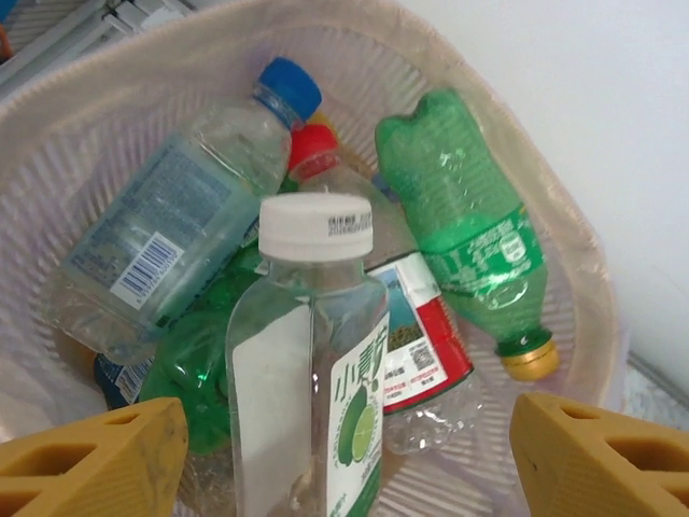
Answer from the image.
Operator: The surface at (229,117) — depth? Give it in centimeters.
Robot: 20.1
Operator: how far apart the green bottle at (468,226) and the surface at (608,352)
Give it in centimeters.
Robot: 9.7
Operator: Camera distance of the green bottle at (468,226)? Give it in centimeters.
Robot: 20.7
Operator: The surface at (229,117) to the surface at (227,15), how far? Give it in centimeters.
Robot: 4.4
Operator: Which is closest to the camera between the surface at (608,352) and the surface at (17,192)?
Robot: surface at (17,192)
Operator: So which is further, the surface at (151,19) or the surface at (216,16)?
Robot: surface at (151,19)
